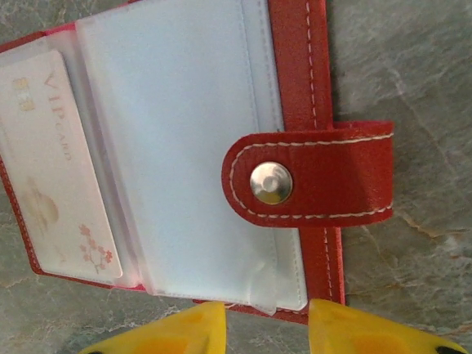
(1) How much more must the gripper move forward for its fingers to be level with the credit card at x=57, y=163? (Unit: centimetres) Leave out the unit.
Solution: 4.8
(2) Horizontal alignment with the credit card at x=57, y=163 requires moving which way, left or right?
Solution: left
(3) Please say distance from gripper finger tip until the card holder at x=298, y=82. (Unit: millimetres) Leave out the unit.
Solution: 65
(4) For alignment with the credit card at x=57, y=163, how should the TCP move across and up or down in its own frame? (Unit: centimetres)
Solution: 8.2 left, then 2.9 up
